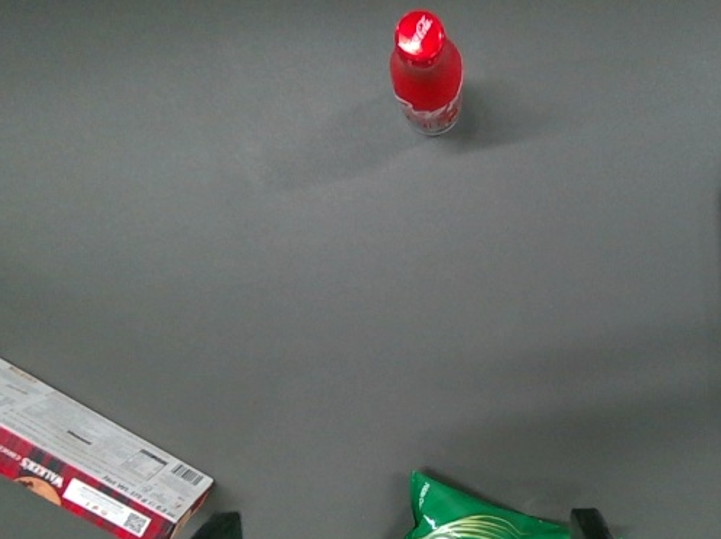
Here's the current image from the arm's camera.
[request] How far apart sideways are the gripper tips and the box seen at [84, 457], and in what direction? I need it in millimeters.
[reply] left 296mm
[request] Tell me the along-axis distance from the gripper's tips to the box seen at [84, 457]. I need it in millimeters.
[reply] around 307mm
